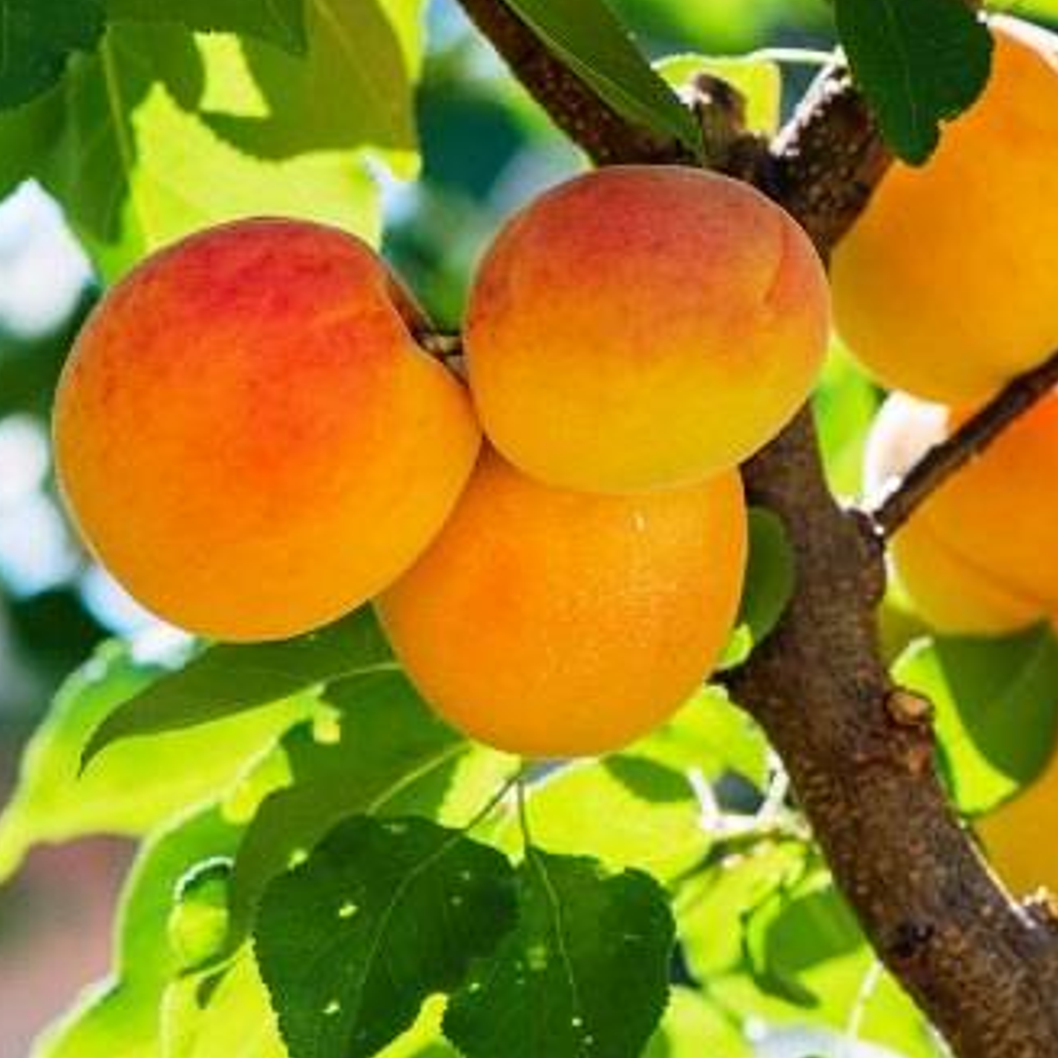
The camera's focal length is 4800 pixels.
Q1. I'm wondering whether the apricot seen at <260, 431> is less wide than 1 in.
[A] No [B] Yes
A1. [A] No

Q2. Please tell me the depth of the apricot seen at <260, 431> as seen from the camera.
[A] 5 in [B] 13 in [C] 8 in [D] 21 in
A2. [D] 21 in

